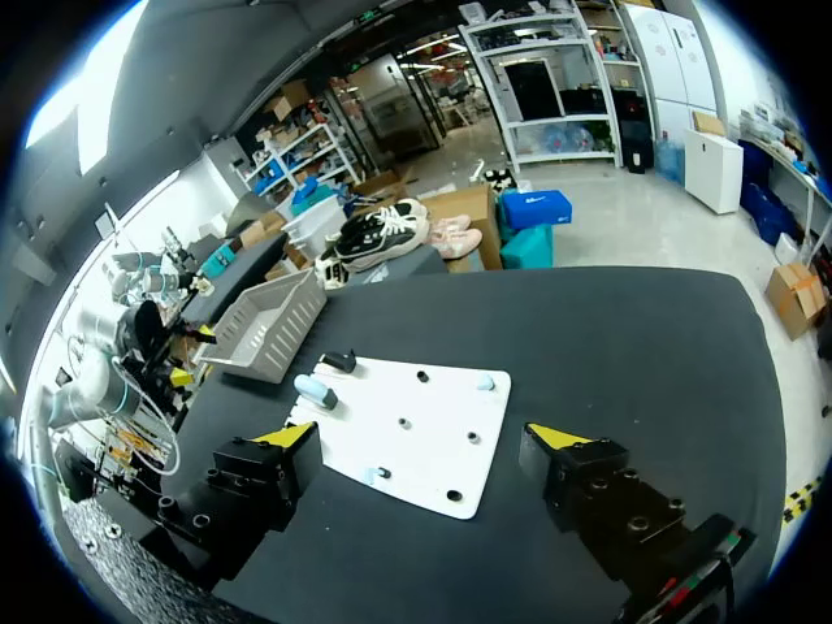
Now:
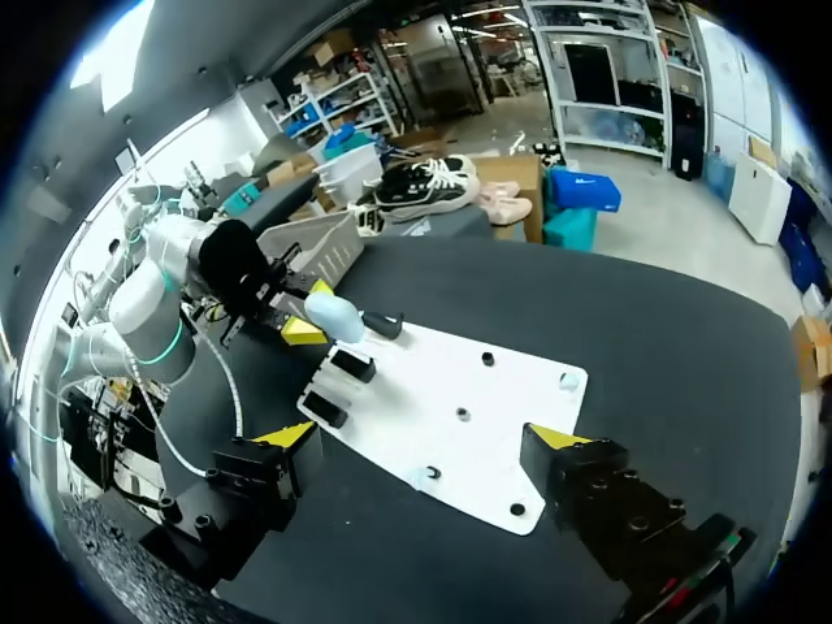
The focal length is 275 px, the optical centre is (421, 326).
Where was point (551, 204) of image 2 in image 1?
[507, 228]
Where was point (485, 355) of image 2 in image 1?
[419, 374]
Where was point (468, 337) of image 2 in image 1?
[411, 361]
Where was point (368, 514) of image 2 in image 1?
[340, 516]
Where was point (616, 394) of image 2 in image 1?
[540, 387]
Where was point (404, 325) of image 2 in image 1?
[358, 360]
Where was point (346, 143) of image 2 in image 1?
[311, 197]
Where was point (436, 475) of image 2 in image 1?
[386, 474]
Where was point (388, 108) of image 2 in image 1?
[347, 157]
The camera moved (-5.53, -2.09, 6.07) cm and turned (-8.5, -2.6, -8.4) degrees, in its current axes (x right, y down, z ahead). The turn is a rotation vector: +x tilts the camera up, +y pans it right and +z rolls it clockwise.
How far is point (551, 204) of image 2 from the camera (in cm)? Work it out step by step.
Match in image 1: (507, 228)
Lens distortion: too large to triangulate
Estimated depth ≈ 110.1 cm
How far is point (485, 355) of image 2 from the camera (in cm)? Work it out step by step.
Match in image 1: (419, 374)
Lens distortion: small
Corrected for the turn = (419, 374) rotated by (8.5, 2.6, 8.4) degrees = (427, 333)
Shift in x = 427 - 485 = -58 px
Pixels from centre = 427 - 421 = 6 px
Depth = (focal length * move right - pixels from centre * move ahead) / shift = (275 * (-5.53) - 6 * 6.07) / (-58) = (-1520.75 - 36.42) / (-58) = -1557.17 / (-58) = 26.8 cm
